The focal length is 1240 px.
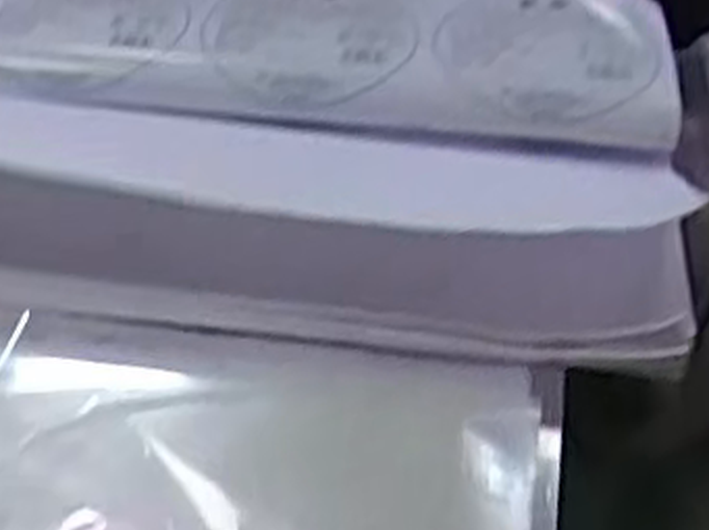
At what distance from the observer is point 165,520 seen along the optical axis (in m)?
0.543

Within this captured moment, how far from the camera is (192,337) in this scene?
667 millimetres

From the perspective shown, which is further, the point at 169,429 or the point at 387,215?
the point at 387,215

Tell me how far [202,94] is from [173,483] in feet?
1.036

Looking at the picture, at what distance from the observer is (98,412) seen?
605 mm

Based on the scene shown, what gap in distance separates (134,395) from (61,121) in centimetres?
20.5

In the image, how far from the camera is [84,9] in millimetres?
846

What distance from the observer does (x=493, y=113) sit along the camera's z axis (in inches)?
31.99

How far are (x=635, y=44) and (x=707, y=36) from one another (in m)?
0.552

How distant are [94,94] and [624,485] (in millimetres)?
805

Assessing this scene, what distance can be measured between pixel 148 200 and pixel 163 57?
0.653ft

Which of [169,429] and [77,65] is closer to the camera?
[169,429]

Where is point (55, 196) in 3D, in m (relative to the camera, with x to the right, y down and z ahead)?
(-0.163, -0.038, 0.664)

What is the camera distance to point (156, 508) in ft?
1.819

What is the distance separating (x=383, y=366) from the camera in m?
0.667

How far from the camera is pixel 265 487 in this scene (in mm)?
584

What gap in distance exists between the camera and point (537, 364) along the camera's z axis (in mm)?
671

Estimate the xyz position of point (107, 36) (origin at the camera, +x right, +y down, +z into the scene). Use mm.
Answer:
(-165, -153, 826)

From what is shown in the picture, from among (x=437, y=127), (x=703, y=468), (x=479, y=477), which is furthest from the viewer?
(x=703, y=468)

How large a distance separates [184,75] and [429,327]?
254 millimetres

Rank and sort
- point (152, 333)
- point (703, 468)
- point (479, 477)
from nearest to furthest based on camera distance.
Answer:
point (479, 477), point (152, 333), point (703, 468)

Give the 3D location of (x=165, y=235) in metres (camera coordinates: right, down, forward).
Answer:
(-0.101, -0.016, 0.658)

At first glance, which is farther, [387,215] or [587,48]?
[587,48]
